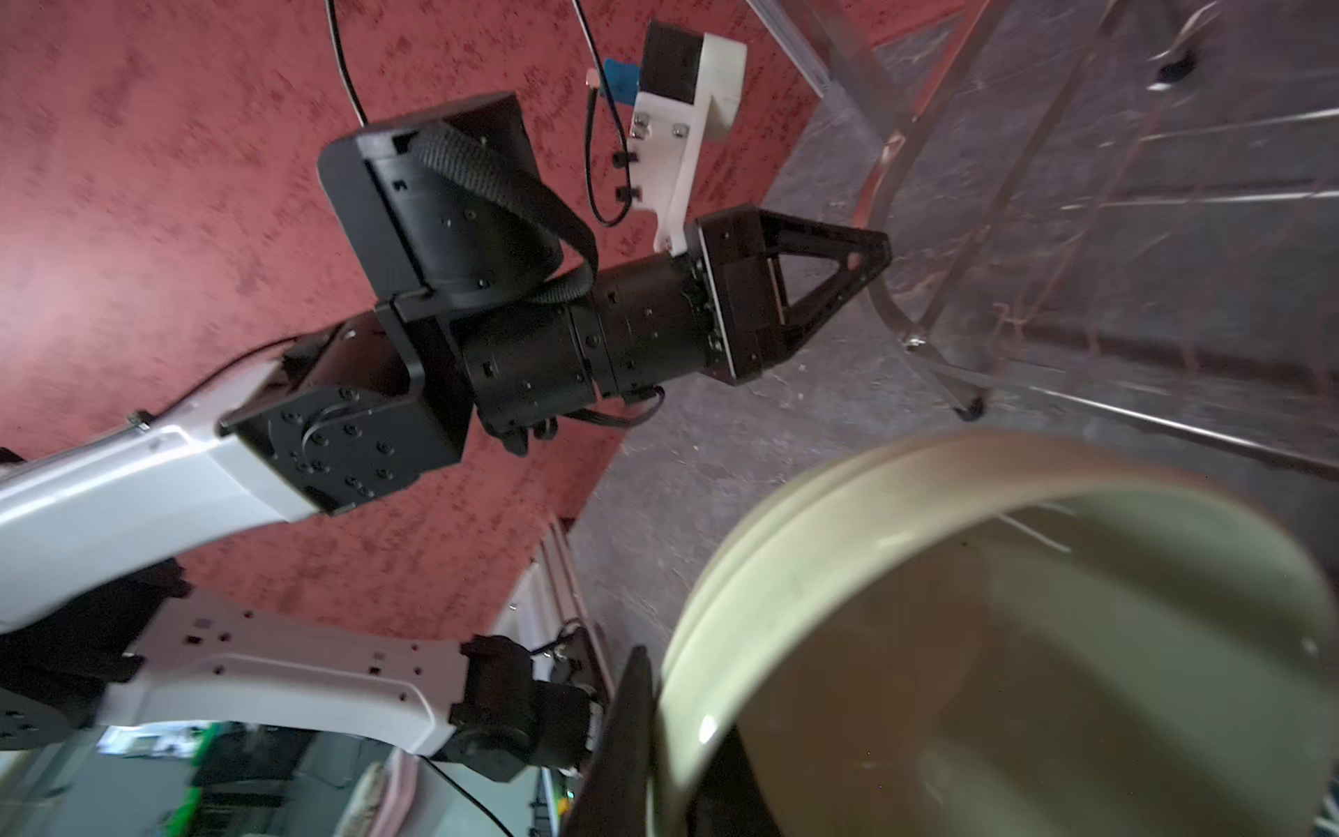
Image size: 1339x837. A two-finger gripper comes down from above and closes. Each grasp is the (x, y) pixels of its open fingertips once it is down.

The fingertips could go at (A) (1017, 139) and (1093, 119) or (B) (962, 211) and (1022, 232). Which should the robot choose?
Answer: A

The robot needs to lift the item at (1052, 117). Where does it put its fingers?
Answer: [[1019, 145], [1075, 137]]

